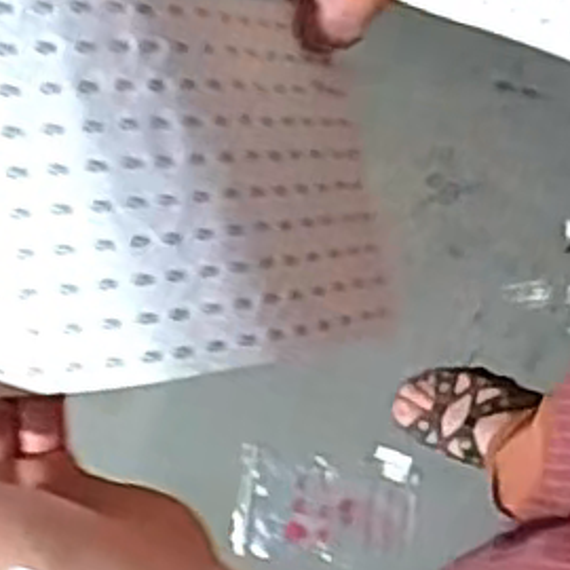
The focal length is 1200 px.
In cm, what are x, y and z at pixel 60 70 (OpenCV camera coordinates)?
(-6.7, -6.4, 35.8)

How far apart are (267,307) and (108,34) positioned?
103mm

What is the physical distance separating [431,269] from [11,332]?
1.011 metres

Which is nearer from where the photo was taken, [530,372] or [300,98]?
[300,98]

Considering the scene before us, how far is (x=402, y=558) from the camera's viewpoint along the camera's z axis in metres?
1.365

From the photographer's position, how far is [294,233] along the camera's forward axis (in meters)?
0.413

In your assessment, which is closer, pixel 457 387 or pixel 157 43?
pixel 157 43

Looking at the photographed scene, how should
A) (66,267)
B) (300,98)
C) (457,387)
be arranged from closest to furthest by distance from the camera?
(66,267), (300,98), (457,387)

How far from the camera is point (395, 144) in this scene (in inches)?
55.99

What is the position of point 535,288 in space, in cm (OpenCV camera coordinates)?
(29.0, 0.3, 138.8)

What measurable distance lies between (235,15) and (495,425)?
3.149 ft

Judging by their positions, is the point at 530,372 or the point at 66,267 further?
the point at 530,372

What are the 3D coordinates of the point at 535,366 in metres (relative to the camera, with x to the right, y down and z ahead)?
(0.285, 0.092, 1.371)

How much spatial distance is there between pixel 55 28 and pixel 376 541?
1.081 m

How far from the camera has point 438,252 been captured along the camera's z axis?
4.443ft

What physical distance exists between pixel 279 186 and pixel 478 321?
3.253 ft

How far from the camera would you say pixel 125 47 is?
0.369m

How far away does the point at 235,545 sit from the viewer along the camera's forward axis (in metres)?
1.345

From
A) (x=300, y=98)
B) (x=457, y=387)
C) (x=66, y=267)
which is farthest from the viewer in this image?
(x=457, y=387)

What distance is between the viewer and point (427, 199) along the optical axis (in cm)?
140.6

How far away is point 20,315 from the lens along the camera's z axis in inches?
14.28

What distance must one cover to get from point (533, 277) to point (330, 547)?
0.385m

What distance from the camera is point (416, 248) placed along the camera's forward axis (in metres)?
1.349
